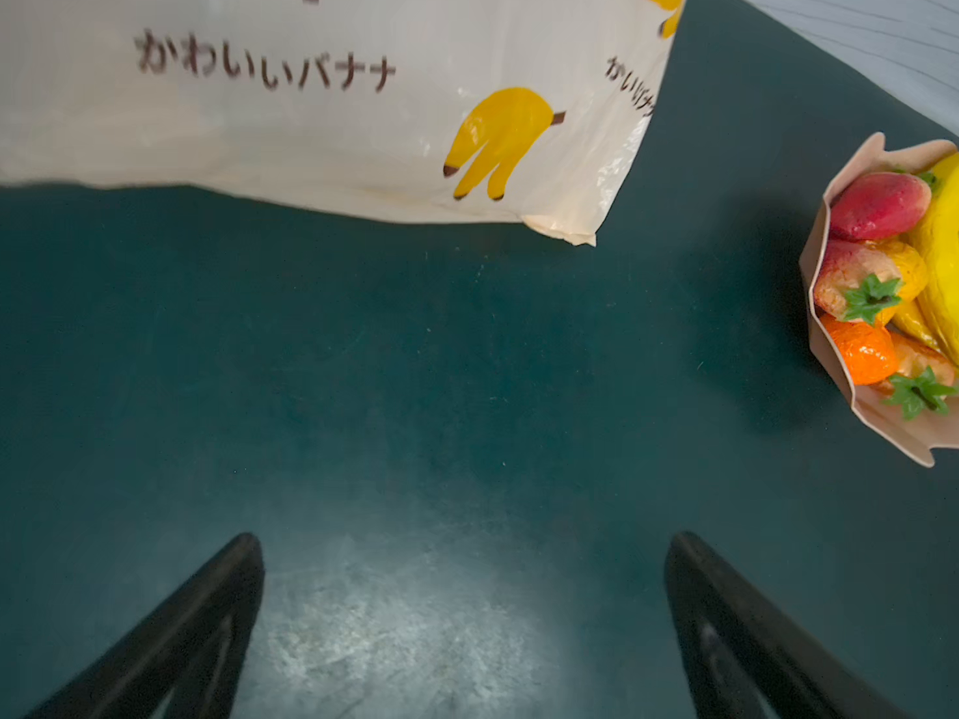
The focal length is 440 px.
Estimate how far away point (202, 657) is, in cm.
7.3
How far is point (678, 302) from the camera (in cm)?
34.9
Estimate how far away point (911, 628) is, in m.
0.391
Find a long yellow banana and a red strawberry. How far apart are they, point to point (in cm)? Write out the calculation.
Long yellow banana: at (948, 305), depth ≈ 33.9 cm
Red strawberry: at (879, 207), depth ≈ 33.8 cm
Difference in the image plane ≈ 8.9 cm
Depth difference = 33.9 − 33.8 = 0.1 cm
Straight-line distance = √(difference in the image plane² + depth difference²) = √(8.9² + 0.1²) = 8.9 cm
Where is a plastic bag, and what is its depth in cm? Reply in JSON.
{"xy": [401, 80], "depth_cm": 15.8}
